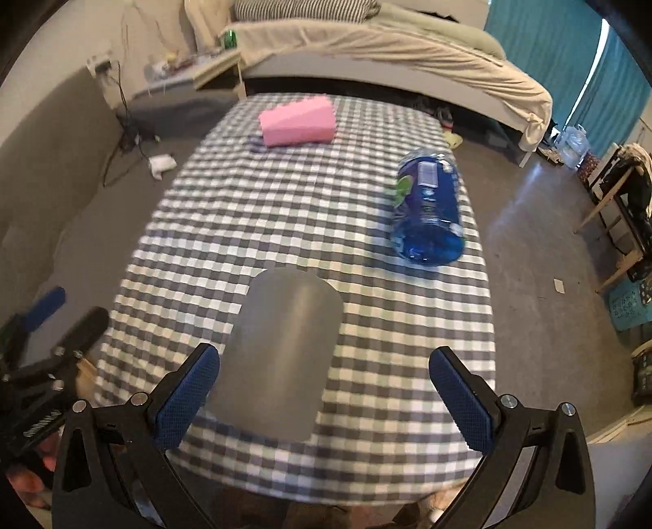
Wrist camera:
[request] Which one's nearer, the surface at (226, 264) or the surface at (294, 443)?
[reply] surface at (294, 443)
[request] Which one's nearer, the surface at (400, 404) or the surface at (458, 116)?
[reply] surface at (400, 404)
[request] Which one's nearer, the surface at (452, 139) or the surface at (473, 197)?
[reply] surface at (473, 197)
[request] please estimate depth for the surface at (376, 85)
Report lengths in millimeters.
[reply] 1206
